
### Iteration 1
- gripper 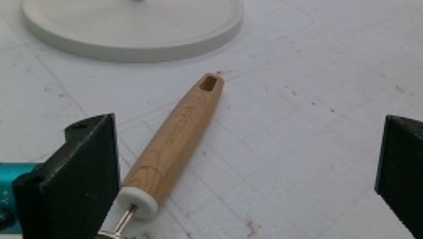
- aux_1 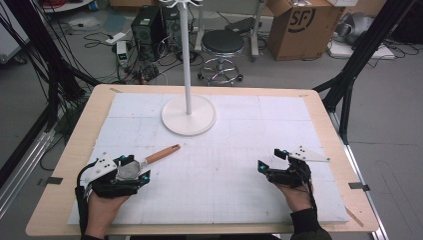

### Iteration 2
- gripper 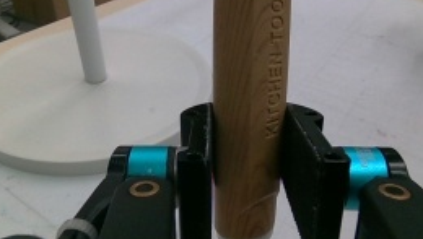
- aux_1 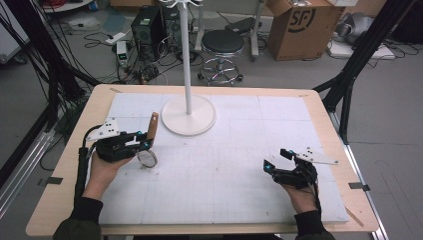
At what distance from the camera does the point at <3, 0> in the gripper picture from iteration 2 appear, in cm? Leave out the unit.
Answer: 200.9
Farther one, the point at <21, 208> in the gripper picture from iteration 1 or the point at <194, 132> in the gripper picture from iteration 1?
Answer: point at <194, 132> in the gripper picture from iteration 1
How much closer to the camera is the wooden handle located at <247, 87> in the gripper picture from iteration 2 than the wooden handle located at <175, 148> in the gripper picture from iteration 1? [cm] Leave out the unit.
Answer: 9.8
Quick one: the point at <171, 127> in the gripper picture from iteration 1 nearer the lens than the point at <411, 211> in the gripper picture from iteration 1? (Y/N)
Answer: N
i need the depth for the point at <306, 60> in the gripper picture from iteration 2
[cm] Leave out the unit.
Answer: 38.6
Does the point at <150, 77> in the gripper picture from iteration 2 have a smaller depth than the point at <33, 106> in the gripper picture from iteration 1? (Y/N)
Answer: N
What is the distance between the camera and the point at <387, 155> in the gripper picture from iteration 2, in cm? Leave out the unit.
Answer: 7.8
